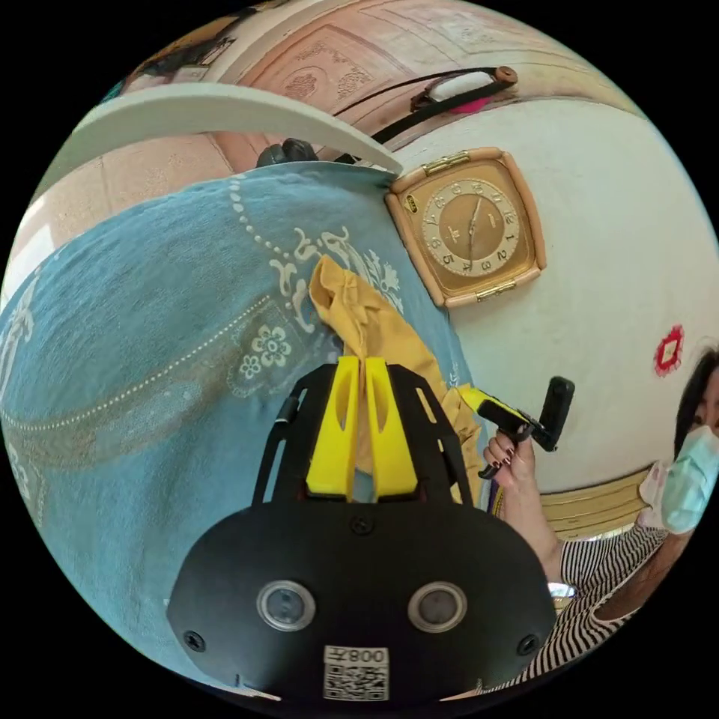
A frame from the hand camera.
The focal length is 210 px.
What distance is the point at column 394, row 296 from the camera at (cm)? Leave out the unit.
33.9

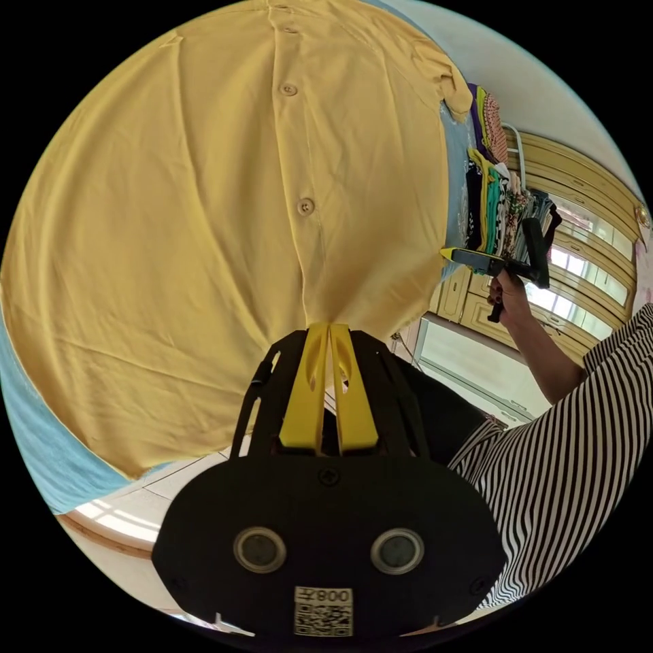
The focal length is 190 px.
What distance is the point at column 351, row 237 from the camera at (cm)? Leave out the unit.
17.4

